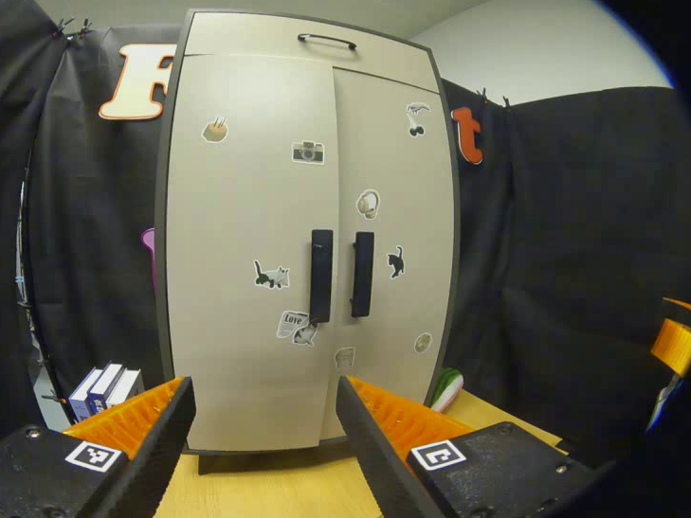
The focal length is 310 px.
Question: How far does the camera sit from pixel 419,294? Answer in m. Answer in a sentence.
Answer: The distance between the lens and pixel 419,294 is 0.543 m.

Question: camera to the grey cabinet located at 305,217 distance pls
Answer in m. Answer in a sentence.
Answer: The z-distance from the camera to the grey cabinet located at 305,217 is 0.436 m.

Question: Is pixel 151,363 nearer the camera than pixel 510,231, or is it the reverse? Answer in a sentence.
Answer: Of pixel 151,363 and pixel 510,231, the one in front from the camera's view is pixel 151,363.

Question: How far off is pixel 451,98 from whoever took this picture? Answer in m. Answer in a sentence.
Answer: The distance from the camera to pixel 451,98 is 1.043 m.

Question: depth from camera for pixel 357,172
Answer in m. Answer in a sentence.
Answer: Pixel 357,172 appears at a camera distance of 0.470 m.

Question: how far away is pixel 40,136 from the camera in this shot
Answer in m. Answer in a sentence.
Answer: Seen from the camera, pixel 40,136 lies at a depth of 0.400 m.

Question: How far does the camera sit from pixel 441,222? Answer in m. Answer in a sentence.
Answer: The range from the camera to pixel 441,222 is 0.548 m.

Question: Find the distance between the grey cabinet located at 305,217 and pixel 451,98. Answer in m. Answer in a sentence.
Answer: In the real scene, the grey cabinet located at 305,217 and pixel 451,98 are separated by 1.044 m, point to point.

